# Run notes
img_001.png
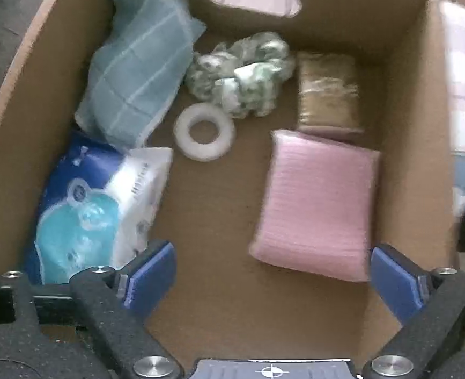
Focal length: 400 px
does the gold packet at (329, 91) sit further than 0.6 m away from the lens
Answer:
nope
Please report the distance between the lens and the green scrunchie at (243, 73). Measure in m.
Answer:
0.309 m
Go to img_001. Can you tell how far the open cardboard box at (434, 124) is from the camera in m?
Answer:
0.233 m
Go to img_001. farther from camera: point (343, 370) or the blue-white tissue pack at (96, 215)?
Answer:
the blue-white tissue pack at (96, 215)
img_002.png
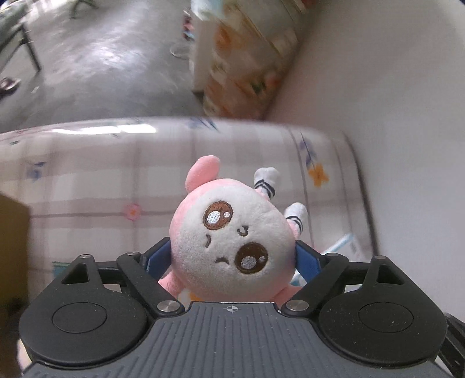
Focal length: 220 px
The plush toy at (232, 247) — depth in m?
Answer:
0.112 m
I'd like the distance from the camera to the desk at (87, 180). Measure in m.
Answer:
0.230 m
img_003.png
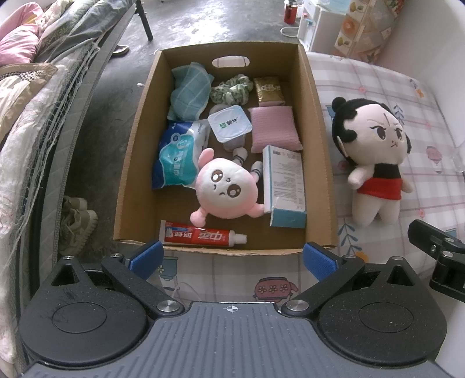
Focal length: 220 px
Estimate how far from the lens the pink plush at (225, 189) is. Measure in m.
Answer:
0.303 m
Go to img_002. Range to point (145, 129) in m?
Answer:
0.263 m
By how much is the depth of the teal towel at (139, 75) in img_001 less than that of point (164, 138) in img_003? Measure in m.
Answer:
0.081 m
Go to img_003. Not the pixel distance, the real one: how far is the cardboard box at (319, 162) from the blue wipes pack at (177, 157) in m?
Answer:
0.219 m
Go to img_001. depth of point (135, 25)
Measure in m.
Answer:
0.294 m
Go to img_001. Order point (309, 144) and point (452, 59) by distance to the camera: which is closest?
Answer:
point (309, 144)
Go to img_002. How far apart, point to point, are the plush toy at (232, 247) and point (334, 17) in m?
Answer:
0.475 m
